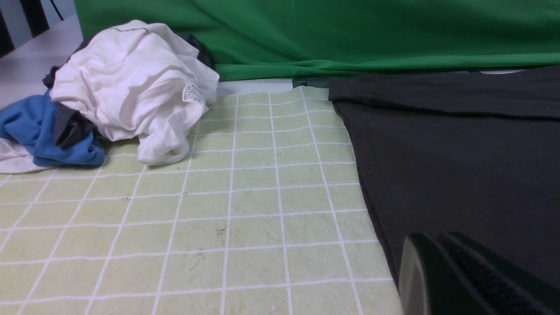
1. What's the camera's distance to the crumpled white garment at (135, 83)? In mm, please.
442
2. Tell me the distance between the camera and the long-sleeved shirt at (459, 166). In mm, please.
406
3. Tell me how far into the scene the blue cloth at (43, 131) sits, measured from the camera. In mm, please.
421
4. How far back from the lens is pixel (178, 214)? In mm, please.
362
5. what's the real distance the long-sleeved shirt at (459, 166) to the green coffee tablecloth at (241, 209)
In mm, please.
227
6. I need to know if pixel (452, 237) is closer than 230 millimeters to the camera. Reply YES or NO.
YES
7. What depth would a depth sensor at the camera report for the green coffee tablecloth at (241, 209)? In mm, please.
365
